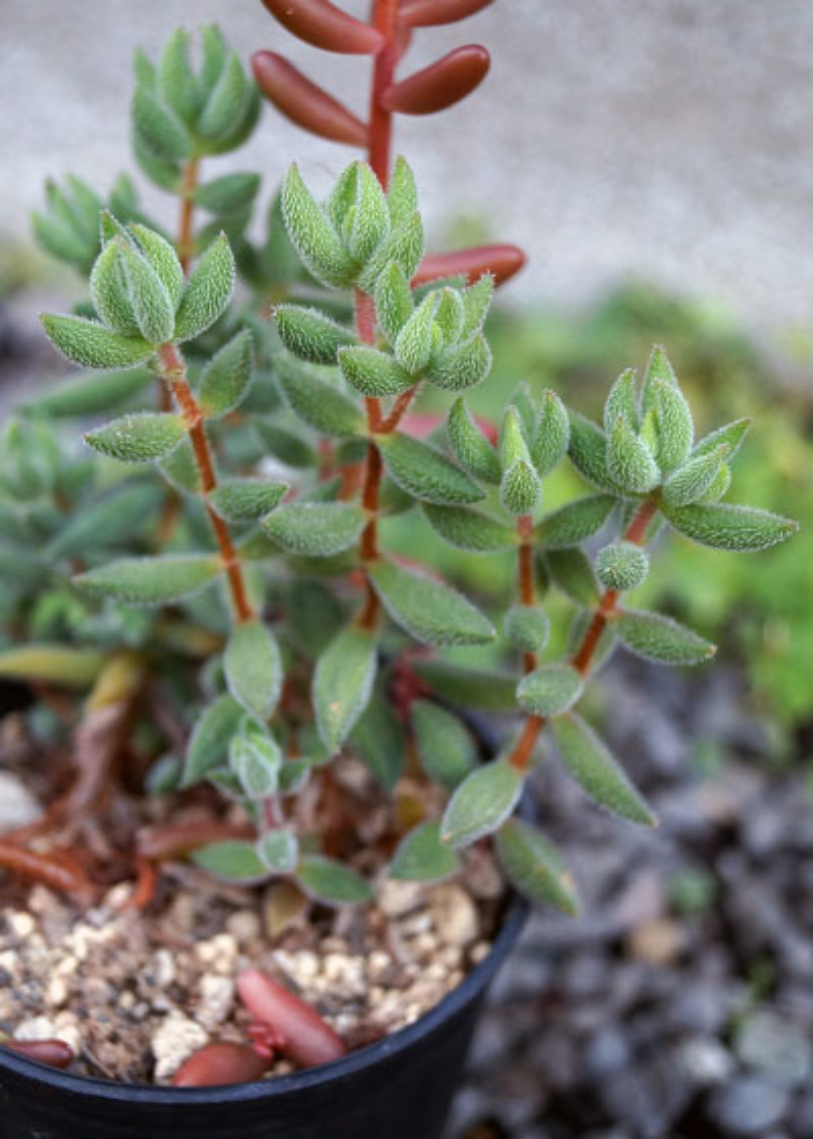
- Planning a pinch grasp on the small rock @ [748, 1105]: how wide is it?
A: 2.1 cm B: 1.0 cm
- B
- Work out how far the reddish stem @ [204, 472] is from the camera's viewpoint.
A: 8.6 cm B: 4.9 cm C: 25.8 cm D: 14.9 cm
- C
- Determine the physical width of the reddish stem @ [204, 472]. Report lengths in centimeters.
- 0.2 cm
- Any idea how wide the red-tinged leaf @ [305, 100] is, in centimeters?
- 0.6 cm
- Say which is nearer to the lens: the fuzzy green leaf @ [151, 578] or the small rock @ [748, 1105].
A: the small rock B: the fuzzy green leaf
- B
